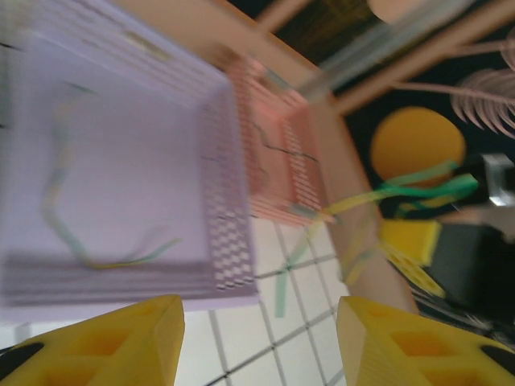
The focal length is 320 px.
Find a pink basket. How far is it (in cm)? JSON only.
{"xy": [276, 120], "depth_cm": 73.0}
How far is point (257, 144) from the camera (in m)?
0.64
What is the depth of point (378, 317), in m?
0.08
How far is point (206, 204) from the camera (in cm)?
45.2
